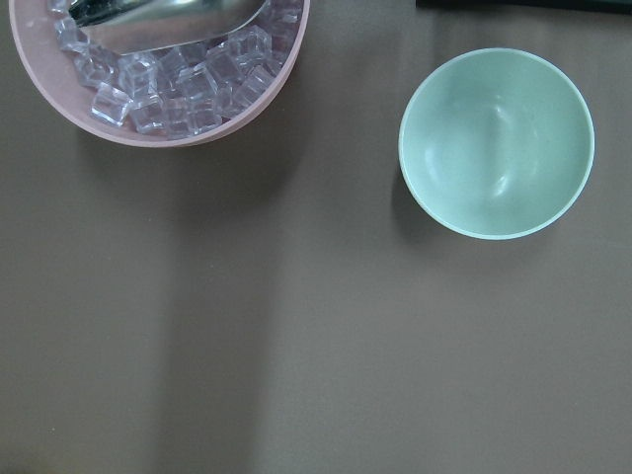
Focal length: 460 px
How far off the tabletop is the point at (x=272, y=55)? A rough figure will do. 58 mm
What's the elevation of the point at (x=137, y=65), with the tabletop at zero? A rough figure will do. 61 mm
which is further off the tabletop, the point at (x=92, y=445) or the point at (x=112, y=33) the point at (x=112, y=33)
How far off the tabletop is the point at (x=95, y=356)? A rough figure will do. 0 mm
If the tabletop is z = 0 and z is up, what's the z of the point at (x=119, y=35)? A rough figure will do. 80 mm
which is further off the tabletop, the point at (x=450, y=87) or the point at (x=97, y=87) the point at (x=97, y=87)
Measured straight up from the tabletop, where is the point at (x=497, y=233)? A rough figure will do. 48 mm
